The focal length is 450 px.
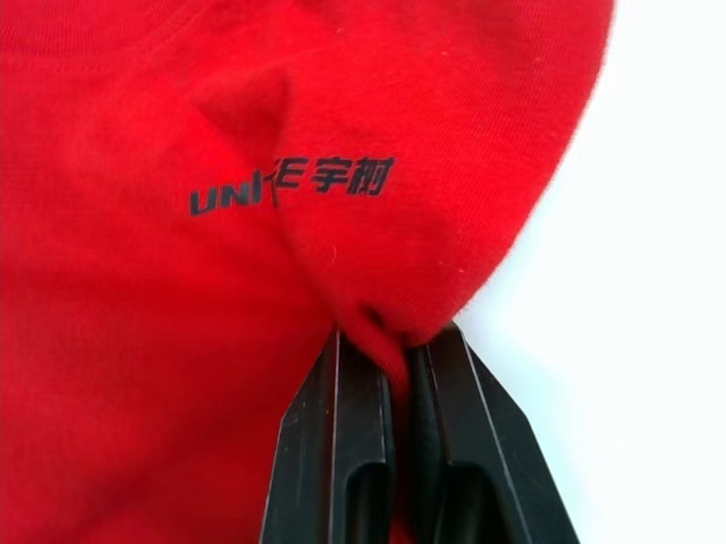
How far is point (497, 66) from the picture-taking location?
7.6 cm

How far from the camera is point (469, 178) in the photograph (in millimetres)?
70

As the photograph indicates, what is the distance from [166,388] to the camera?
96mm

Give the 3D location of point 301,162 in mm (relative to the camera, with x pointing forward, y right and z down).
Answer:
(81, -12, -20)

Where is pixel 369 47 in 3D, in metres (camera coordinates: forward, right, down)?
(0.084, 0.001, -0.042)

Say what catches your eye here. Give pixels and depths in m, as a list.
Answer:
- red cloth (339,169): 0.077 m

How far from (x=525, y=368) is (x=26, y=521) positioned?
11.0cm

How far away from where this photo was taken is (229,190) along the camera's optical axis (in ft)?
0.314

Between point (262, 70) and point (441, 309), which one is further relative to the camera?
point (262, 70)

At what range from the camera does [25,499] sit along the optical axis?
94mm

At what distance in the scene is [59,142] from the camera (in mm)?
108

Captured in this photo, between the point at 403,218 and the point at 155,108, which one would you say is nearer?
the point at 403,218

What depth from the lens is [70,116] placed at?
4.32 inches

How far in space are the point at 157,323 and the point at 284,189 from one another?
4.3 centimetres

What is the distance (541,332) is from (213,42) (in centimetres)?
10.1

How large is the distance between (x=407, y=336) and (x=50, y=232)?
8.9 centimetres

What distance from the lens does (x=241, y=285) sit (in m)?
0.094

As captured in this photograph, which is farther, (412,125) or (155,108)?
(155,108)
